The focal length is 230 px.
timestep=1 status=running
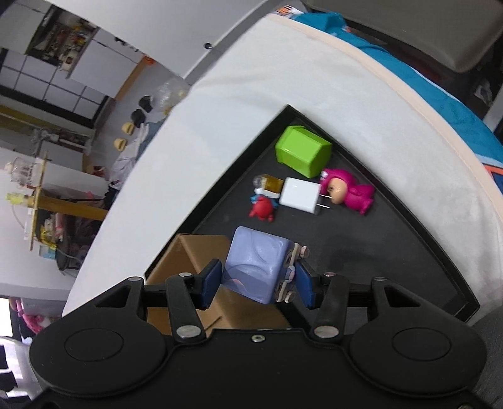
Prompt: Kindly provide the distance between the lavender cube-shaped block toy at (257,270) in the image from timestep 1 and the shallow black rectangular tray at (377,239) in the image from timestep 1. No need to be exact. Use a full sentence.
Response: The distance of the lavender cube-shaped block toy at (257,270) in the image from timestep 1 from the shallow black rectangular tray at (377,239) in the image from timestep 1 is about 16 cm.

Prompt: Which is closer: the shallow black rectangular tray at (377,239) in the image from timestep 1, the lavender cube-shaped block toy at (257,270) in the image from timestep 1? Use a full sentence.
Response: Measured from the camera, the closer of the shallow black rectangular tray at (377,239) in the image from timestep 1 and the lavender cube-shaped block toy at (257,270) in the image from timestep 1 is the lavender cube-shaped block toy.

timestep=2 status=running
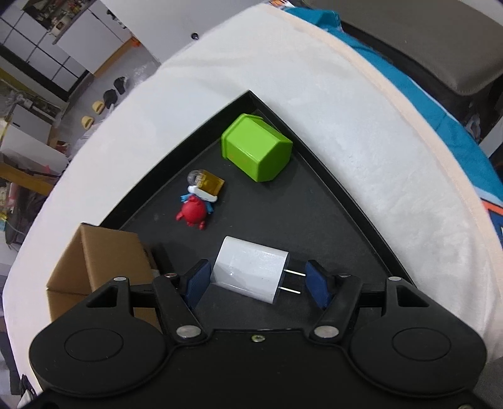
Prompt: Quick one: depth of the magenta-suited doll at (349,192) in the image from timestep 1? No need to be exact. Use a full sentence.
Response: The estimated depth of the magenta-suited doll at (349,192) in the image from timestep 1 from the camera is 23 cm.

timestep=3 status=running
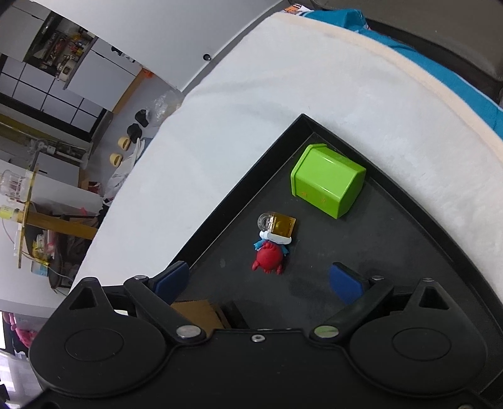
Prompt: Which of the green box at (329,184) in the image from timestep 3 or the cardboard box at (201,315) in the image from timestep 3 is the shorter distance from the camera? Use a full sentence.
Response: Comparing how far the green box at (329,184) in the image from timestep 3 and the cardboard box at (201,315) in the image from timestep 3 are from the camera, the nearer is the green box.

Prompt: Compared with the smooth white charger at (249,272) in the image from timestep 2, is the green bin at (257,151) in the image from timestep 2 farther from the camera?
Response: yes

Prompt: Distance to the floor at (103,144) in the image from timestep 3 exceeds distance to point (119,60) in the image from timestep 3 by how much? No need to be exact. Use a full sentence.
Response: The depth of the floor at (103,144) in the image from timestep 3 minus the depth of point (119,60) in the image from timestep 3 comes out to 40 cm.

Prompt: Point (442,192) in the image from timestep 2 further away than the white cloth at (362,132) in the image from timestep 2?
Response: no

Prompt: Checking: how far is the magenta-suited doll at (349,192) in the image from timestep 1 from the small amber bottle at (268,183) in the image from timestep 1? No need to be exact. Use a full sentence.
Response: Going straight from the magenta-suited doll at (349,192) in the image from timestep 1 to the small amber bottle at (268,183) in the image from timestep 1 covers 10 cm.

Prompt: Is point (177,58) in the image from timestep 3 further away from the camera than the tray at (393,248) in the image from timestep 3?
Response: yes

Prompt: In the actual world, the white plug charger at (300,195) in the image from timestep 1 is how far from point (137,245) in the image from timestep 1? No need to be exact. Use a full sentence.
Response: The straight-line distance between the white plug charger at (300,195) in the image from timestep 1 and point (137,245) in the image from timestep 1 is 39 cm.

